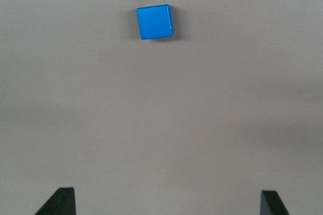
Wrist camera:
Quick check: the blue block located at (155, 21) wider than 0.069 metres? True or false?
false
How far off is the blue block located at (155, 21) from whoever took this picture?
488 millimetres
